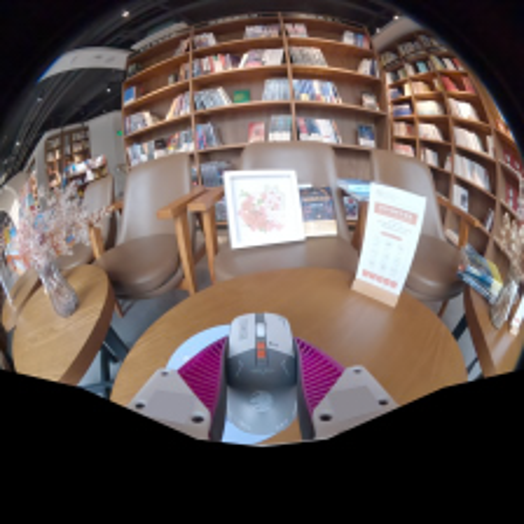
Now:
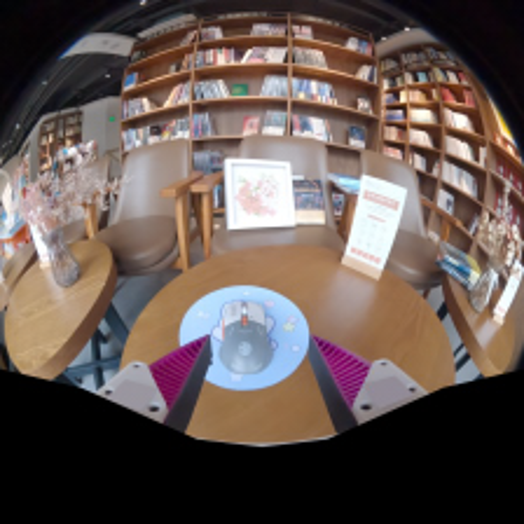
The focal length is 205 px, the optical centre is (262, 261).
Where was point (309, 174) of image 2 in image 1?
[317, 181]
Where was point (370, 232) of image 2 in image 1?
[384, 252]
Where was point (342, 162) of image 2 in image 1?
[353, 163]
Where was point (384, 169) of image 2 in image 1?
[397, 170]
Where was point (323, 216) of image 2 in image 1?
[335, 226]
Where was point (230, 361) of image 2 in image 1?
hidden
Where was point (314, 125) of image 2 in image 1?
[321, 127]
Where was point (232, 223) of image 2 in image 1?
[236, 241]
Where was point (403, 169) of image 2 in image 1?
[416, 167]
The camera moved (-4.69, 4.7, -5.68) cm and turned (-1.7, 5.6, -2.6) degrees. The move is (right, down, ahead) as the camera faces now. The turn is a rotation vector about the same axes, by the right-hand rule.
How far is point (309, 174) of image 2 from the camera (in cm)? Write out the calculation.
In image 1: (317, 181)
Lens distortion: too large to triangulate
Depth by eye ≈ 91.8 cm
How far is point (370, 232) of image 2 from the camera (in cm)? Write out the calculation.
In image 1: (384, 252)
Lens distortion: too large to triangulate
Depth by eye ≈ 40.8 cm
